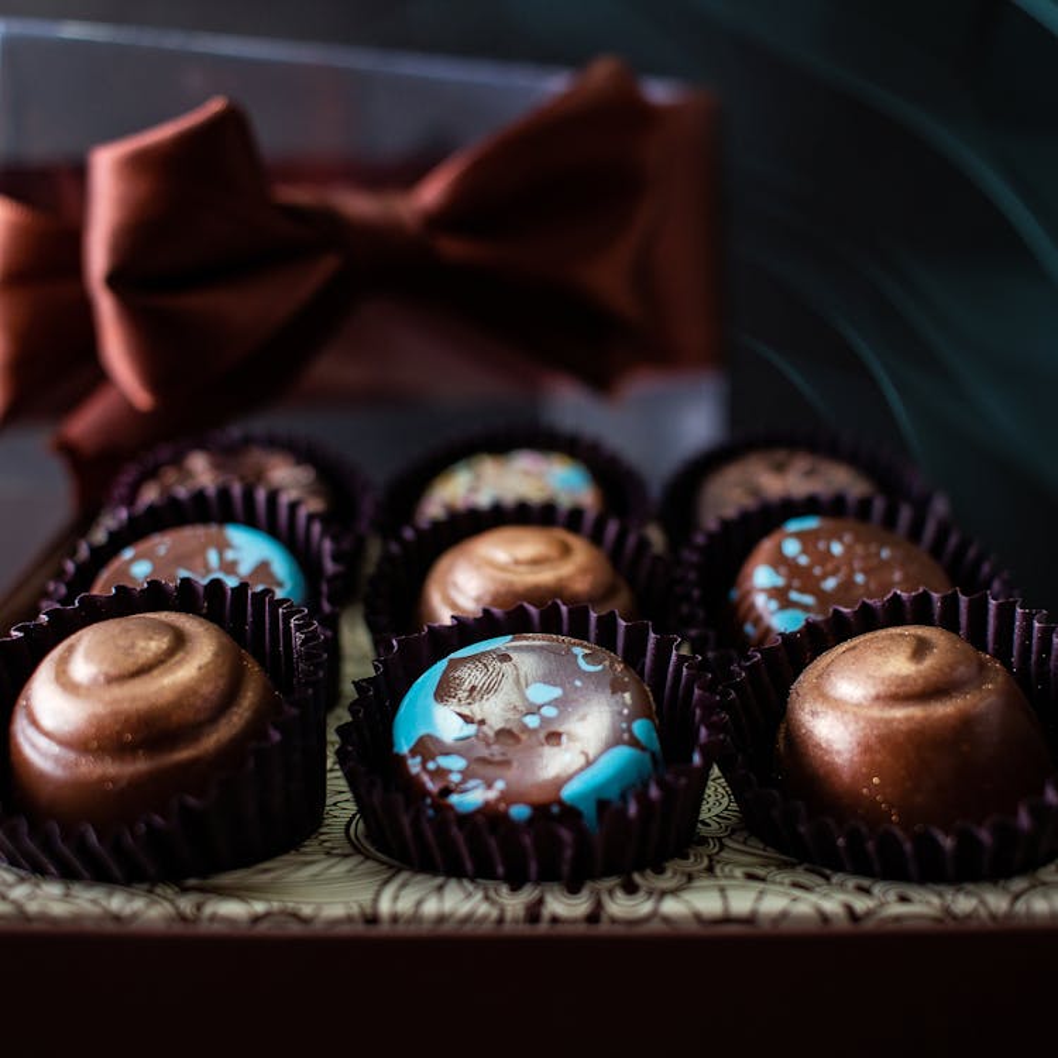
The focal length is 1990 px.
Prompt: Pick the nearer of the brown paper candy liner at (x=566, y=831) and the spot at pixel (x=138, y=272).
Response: The brown paper candy liner at (x=566, y=831).

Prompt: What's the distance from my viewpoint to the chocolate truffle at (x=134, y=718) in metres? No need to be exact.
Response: 0.21 m.

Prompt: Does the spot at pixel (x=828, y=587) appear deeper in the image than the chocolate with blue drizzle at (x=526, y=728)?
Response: Yes.

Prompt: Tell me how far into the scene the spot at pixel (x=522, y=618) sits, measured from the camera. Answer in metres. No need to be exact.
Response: 0.25 m.

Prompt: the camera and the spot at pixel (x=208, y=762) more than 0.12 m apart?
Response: Yes.

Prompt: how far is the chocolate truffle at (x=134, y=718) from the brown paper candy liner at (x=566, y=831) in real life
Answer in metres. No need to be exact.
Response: 0.05 m.

